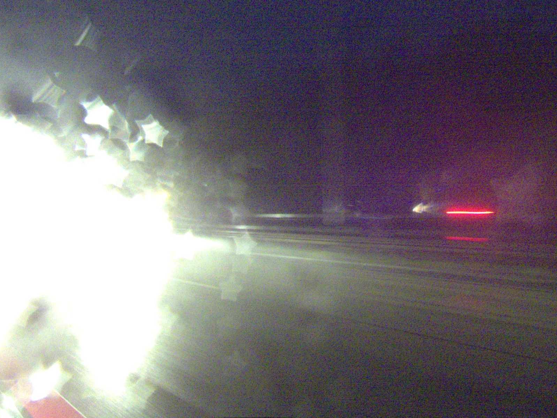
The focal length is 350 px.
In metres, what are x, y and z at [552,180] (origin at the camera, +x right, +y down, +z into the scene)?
(31.28, -3.20, 41.81)

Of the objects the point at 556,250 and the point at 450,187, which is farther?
the point at 450,187

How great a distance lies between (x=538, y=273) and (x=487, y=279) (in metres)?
0.89

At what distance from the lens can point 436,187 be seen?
4120cm

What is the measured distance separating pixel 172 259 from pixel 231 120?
373 inches

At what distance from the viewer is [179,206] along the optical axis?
5345 cm

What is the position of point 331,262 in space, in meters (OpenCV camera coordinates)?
(1.53, 1.53, 10.31)

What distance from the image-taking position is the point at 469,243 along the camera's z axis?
8745mm

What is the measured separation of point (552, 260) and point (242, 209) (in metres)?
40.3

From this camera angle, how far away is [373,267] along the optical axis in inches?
376

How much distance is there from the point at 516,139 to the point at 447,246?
3498cm

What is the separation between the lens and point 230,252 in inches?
507

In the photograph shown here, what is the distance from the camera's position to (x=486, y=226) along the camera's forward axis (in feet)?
33.8

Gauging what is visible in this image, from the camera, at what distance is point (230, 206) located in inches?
1877

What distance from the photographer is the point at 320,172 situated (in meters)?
53.7

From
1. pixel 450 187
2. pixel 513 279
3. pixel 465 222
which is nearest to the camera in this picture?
pixel 513 279

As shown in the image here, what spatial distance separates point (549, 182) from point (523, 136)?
8979 mm

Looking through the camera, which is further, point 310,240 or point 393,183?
point 393,183

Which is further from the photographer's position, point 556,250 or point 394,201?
point 394,201

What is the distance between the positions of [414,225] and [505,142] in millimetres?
43846

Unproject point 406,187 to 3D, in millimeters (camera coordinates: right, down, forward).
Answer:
(15486, -2519, 43511)

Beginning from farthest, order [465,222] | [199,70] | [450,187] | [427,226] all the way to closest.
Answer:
[450,187]
[427,226]
[465,222]
[199,70]

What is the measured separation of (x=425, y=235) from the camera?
9603 mm
